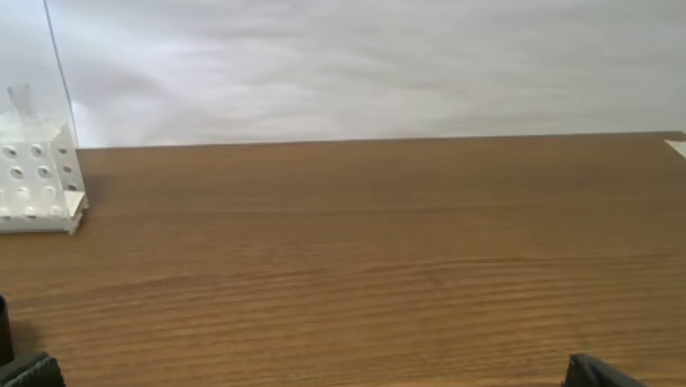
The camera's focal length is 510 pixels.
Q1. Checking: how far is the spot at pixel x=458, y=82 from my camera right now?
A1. approximately 25.0 inches

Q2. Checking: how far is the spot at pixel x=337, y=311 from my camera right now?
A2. approximately 14.6 inches

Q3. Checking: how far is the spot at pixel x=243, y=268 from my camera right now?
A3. approximately 16.1 inches

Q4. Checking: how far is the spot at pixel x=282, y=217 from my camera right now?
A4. approximately 19.0 inches

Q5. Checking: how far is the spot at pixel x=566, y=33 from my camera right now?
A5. approximately 24.6 inches

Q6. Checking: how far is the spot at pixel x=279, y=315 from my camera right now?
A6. approximately 14.3 inches

